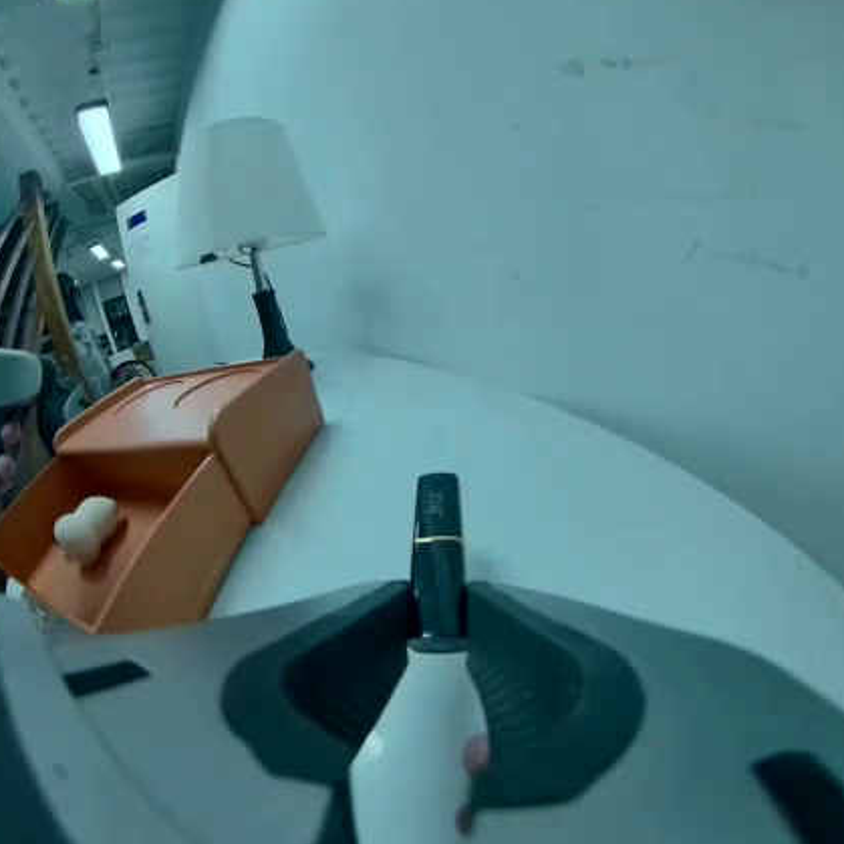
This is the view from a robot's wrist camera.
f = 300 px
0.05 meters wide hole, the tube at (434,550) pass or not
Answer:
Yes.
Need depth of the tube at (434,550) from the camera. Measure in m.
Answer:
The depth is 0.115 meters.
